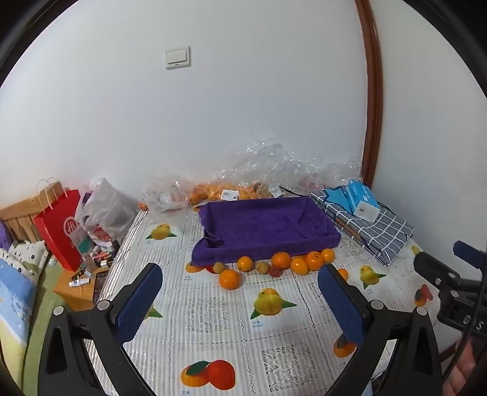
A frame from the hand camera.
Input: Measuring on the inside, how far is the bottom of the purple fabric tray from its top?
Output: About 0.03 m
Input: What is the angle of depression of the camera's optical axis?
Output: About 28°
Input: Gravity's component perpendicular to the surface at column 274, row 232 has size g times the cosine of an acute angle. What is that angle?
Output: About 2°
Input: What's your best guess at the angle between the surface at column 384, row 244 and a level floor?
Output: About 11°
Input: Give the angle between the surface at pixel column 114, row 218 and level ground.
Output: About 85°
